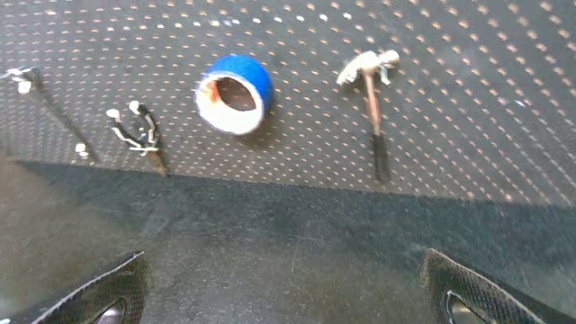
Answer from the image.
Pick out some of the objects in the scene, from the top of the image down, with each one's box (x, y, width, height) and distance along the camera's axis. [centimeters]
- black pegboard: [0, 0, 576, 205], 34.4 cm
- hammer: [337, 50, 63, 133], 33.9 cm
- blue tape roll: [196, 56, 78, 79], 34.9 cm
- pliers: [106, 101, 61, 76], 53.5 cm

